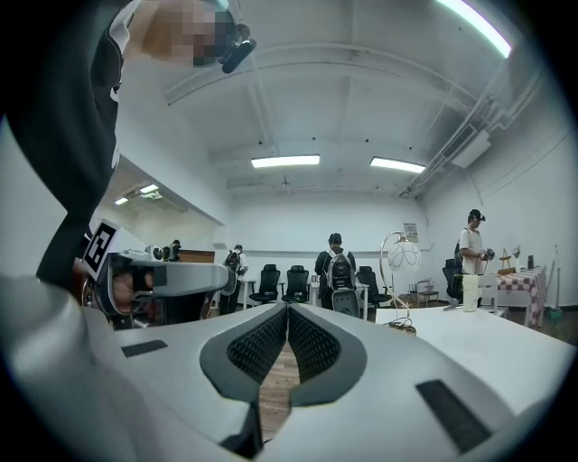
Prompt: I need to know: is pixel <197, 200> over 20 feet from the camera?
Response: No.

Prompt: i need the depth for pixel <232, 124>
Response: 6.5 feet.

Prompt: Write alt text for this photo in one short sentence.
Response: Fisheye view past a gripper's dark jaws into a white room where people with backpacks stand near tables and black chairs.

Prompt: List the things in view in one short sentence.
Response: In view are gripper jaws, white tables, black office chairs, several people, a wire-framed stand, a pale cup-like container, a checked tablecloth and ceiling lights.

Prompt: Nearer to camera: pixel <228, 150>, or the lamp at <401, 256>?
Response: The lamp at <401, 256>.

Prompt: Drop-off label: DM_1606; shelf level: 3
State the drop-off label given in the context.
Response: DM_1606

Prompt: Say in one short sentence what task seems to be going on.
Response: People wearing head-mounted gear and backpacks seem to be working at tables with hand-held grippers, perhaps to record demonstrations.

